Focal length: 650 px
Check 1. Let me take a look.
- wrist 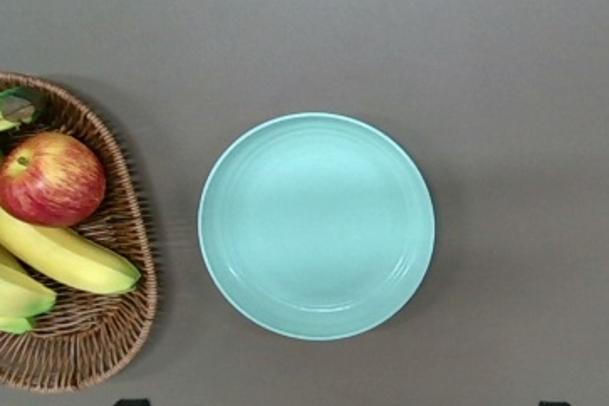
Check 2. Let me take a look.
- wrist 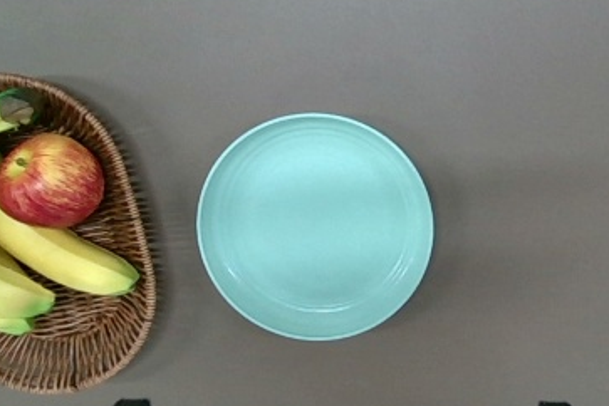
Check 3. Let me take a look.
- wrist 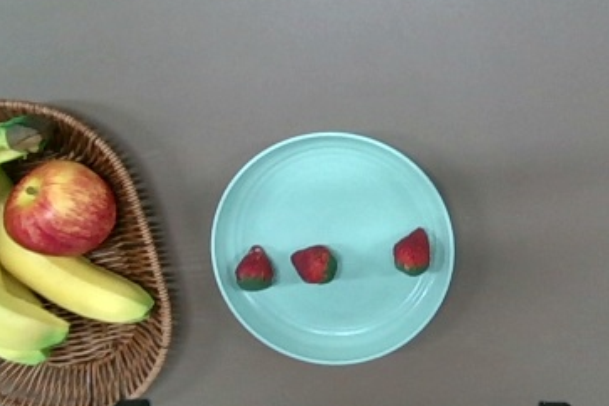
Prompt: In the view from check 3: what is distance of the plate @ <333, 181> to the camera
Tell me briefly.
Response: Around 0.536 m.

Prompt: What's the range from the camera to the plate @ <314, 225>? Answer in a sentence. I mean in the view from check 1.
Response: I'd estimate 0.563 m.

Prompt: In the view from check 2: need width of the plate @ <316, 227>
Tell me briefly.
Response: About 0.198 m, judging by the image.

